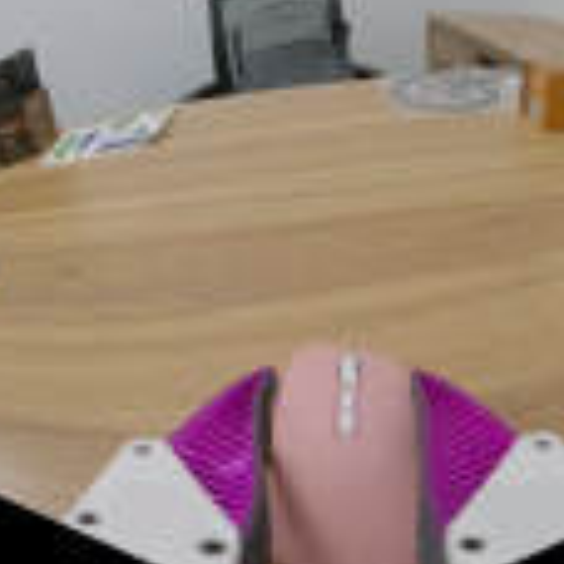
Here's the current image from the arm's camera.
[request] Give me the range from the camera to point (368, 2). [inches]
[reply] Roughly 56.3 in
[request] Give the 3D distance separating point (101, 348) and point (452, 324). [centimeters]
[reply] Roughly 22.6 cm
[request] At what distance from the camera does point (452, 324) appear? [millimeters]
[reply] Roughly 246 mm
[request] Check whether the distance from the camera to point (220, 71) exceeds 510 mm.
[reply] Yes
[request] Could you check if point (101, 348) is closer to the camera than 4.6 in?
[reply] No
